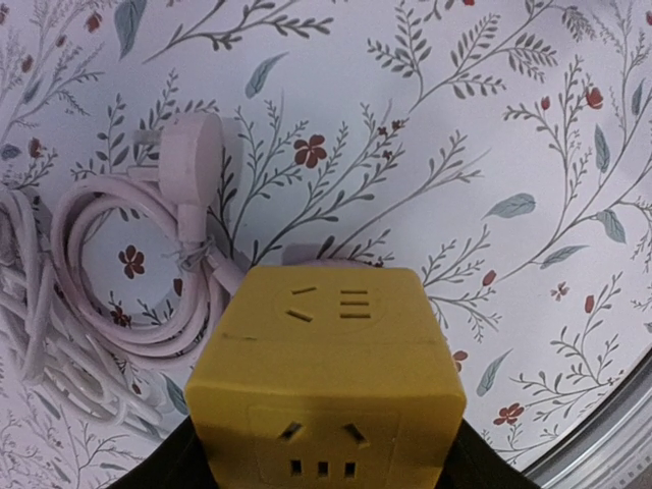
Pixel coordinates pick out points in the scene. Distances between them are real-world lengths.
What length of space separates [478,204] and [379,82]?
6.8cm

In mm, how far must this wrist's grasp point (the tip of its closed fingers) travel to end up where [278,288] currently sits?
41

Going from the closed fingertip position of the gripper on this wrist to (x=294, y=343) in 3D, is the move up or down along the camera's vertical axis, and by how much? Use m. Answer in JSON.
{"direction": "up", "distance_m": 0.030}

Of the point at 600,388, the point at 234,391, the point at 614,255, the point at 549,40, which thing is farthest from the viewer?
the point at 600,388

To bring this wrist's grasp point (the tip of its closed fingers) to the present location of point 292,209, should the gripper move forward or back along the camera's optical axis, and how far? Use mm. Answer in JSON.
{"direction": "forward", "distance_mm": 55}

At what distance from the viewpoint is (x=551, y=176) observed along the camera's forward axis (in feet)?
0.45

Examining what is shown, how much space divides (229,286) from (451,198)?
0.336ft

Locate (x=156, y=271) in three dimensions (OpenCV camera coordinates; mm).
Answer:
(-83, 16, 158)

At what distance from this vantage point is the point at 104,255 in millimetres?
158

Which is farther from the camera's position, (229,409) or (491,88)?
(491,88)

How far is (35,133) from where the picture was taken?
0.14 metres

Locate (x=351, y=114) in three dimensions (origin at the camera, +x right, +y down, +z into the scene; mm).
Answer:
(12, -51, 137)

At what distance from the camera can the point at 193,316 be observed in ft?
0.51

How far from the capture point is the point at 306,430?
63 mm

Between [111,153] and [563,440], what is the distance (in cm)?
33.0

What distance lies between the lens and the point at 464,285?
151 millimetres

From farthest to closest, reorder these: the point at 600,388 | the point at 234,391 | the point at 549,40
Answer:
the point at 600,388 > the point at 549,40 > the point at 234,391

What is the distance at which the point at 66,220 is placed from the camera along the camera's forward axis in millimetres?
148

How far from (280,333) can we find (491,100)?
0.13 metres

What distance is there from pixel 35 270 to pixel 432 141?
0.20 m

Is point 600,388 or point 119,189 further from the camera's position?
point 600,388

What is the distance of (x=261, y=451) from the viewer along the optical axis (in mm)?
66

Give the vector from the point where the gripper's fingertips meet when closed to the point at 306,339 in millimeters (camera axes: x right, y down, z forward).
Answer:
(-4, -30, -17)

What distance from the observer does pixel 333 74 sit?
133mm

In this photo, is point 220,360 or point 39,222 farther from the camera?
point 39,222

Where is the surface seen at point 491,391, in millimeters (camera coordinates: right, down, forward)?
(93, 85, 165)

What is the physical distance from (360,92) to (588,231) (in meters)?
0.13
